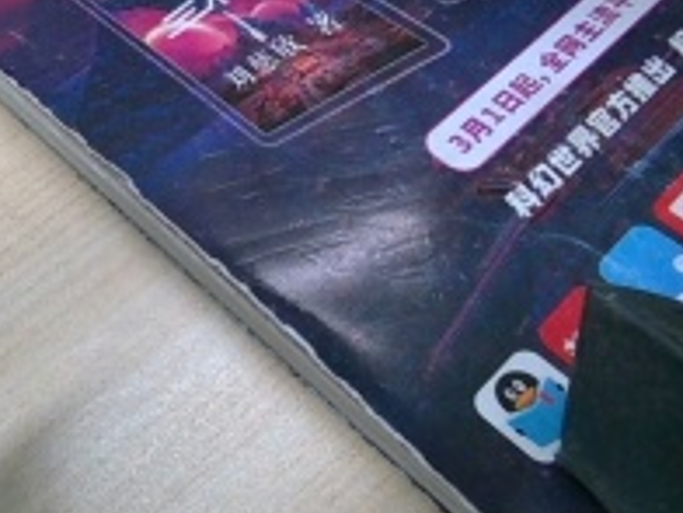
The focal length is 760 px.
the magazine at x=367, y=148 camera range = 12.9 centimeters.
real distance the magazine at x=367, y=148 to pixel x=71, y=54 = 5.7 centimeters.
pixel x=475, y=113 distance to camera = 13.5 centimeters.
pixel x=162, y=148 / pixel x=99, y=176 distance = 1.2 centimeters.
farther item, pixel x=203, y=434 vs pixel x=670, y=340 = Pixel x=203, y=434.
